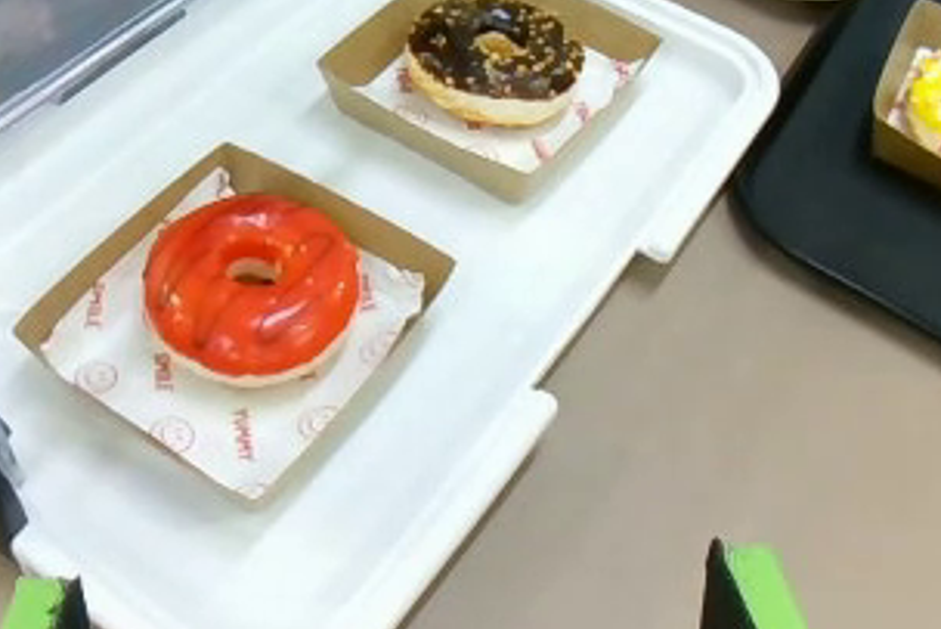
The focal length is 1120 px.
The donut at x=255, y=277 has a width of 3.4 inches.
The donut at x=255, y=277 sits 18.6 inches from the camera.
A straight line from the square brown cardboard holder at x=357, y=60 to the donut at x=255, y=277 would be 6.2 inches long.
The square brown cardboard holder at x=357, y=60 lies at roughly 22.6 inches from the camera.
